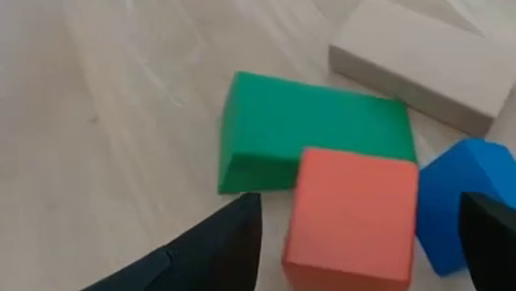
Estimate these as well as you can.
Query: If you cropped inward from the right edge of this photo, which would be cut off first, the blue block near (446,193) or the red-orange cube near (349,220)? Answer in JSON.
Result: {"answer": "the blue block"}
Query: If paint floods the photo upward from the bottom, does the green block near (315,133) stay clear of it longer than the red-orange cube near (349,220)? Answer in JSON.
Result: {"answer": "yes"}
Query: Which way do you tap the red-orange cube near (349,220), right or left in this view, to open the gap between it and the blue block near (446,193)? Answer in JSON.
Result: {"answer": "left"}
